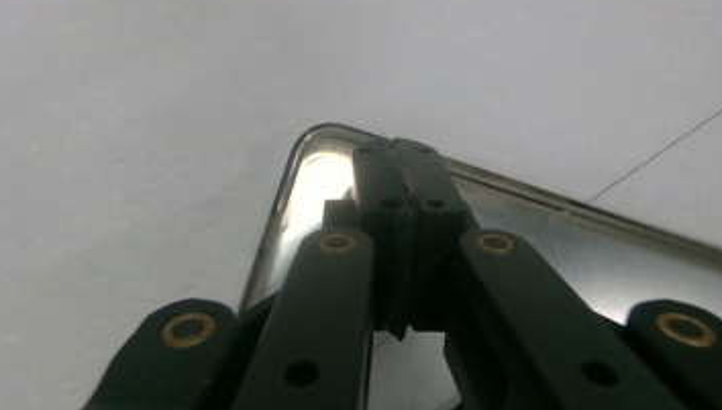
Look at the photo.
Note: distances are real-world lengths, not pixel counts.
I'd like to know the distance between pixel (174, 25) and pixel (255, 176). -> 4.7 centimetres
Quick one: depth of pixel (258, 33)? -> 12.0 centimetres
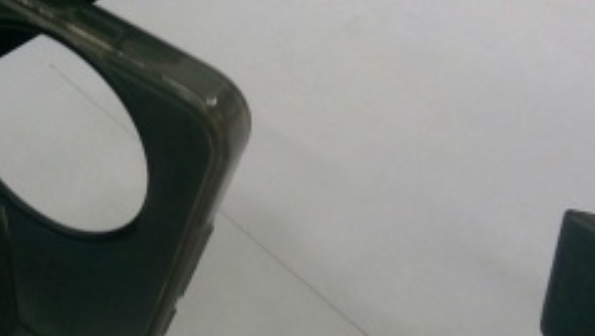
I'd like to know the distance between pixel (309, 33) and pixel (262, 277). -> 20.5 centimetres
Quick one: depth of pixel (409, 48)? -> 38.1 centimetres
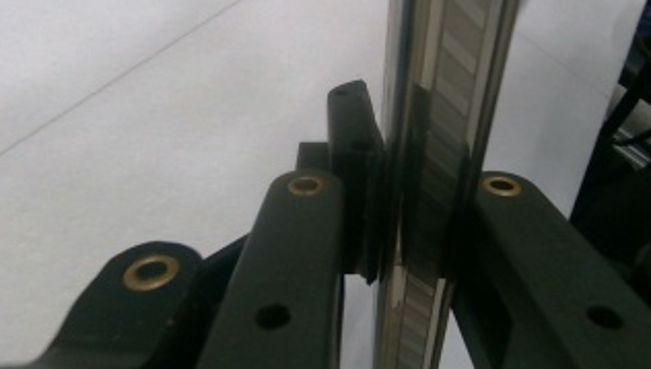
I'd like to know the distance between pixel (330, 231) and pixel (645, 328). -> 4.3 centimetres
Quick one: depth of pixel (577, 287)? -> 5.8 centimetres
